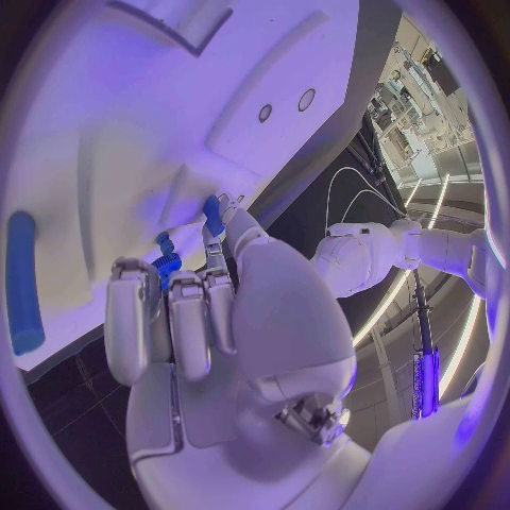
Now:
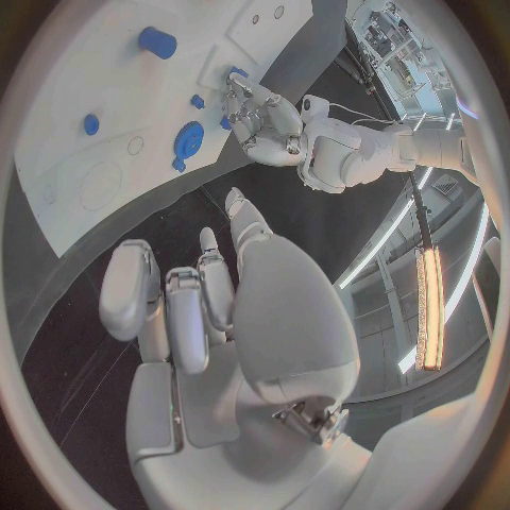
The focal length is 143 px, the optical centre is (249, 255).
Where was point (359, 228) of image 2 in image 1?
[355, 314]
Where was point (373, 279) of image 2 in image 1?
[367, 353]
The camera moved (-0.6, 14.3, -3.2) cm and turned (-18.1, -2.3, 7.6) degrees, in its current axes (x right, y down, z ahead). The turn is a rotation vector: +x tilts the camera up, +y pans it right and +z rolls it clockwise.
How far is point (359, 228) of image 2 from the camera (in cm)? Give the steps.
In image 1: (355, 314)
Lens distortion: too large to triangulate
Depth by eye ≈ 98.4 cm
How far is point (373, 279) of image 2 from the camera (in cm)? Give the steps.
In image 1: (367, 353)
Lens distortion: too large to triangulate
Depth by eye ≈ 206.9 cm
